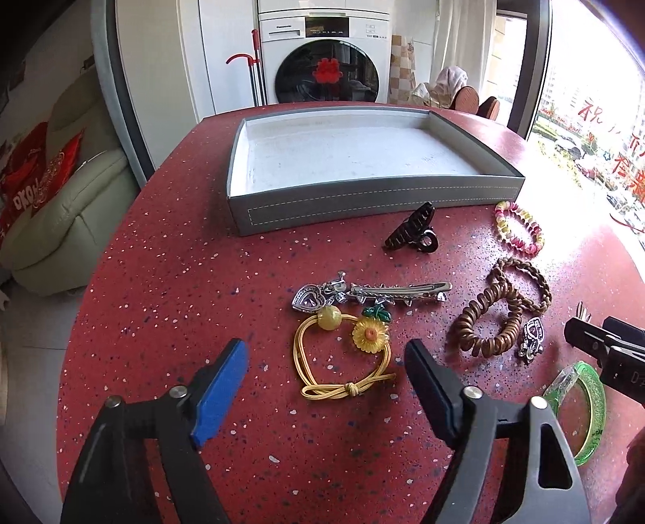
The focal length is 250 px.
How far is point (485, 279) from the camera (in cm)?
15.6
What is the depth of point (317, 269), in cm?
16.4
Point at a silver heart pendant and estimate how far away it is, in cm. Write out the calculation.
Position in the image: (310, 299)
Edges: (295, 309), (321, 291)
Span in the image = √((321 − 295)² + (309 − 291)²) = 32 px
Real span ≈ 1.9 cm
Distance from the camera = focal length × real span / span in the image = 250 × 1.9 / 32 = 14.8 cm
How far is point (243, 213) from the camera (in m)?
0.166
